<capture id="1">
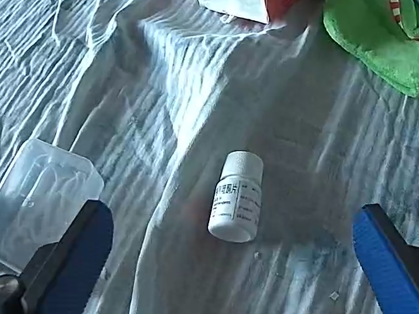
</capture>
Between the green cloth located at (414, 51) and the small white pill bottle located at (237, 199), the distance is 19 cm.
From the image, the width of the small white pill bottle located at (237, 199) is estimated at 3 cm.
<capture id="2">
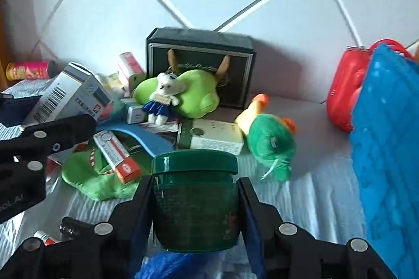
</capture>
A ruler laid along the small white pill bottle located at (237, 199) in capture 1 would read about 6 cm.
